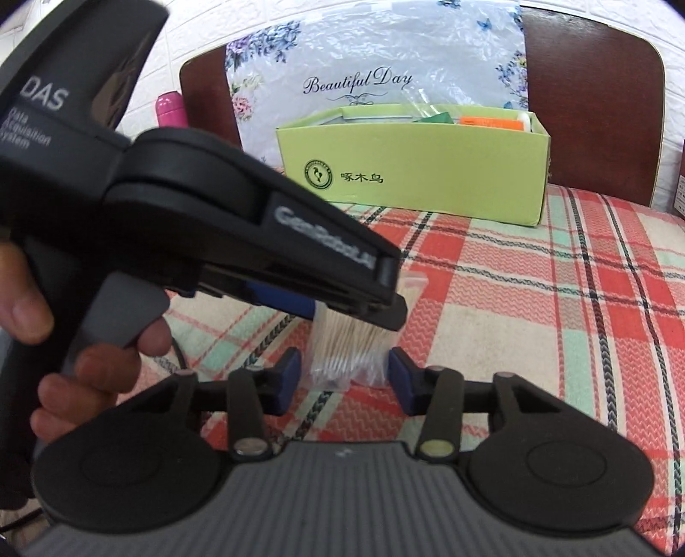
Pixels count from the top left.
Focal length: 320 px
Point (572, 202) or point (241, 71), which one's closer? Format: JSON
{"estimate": "point (572, 202)"}
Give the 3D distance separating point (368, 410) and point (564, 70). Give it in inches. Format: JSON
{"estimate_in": 17.0}
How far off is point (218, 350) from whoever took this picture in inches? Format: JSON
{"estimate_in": 7.4}
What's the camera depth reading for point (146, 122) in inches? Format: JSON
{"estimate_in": 26.0}
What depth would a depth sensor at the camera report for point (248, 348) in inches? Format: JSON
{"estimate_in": 7.3}
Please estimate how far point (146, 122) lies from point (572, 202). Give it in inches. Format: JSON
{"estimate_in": 36.9}
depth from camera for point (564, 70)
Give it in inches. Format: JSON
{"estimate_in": 10.1}
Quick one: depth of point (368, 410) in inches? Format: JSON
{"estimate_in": 5.7}
